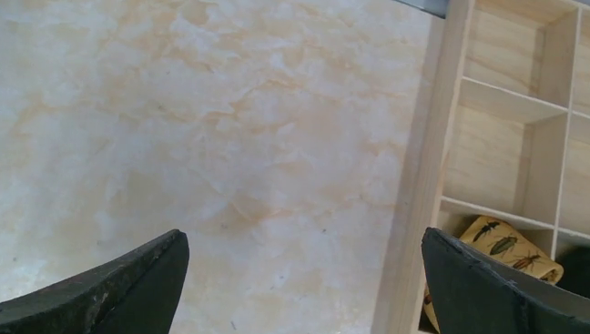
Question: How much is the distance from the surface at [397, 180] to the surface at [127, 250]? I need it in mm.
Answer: Approx. 244 mm

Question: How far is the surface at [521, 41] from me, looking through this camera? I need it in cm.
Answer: Approx. 40 cm

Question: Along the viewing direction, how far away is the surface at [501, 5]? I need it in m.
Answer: Approx. 0.39 m

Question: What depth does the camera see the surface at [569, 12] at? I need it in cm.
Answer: Approx. 37 cm

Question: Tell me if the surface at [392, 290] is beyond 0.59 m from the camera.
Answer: No

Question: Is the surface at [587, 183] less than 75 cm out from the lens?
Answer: Yes

